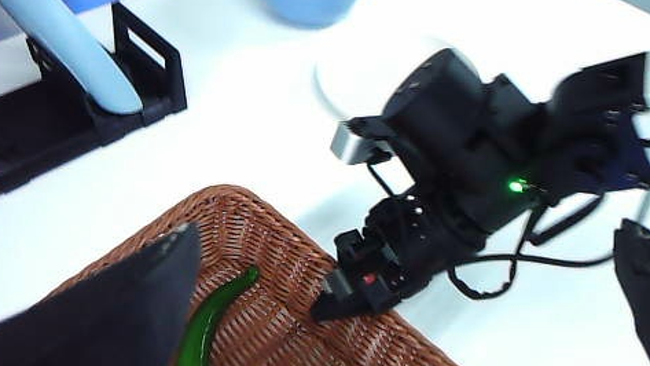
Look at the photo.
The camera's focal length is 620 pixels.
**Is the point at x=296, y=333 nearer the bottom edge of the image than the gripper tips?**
Yes

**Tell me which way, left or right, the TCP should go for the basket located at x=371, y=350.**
left

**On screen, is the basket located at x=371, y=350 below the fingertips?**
Yes

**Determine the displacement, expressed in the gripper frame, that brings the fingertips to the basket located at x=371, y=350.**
Left by 28 mm, down by 258 mm, forward by 264 mm

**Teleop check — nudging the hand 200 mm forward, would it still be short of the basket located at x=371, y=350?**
Yes

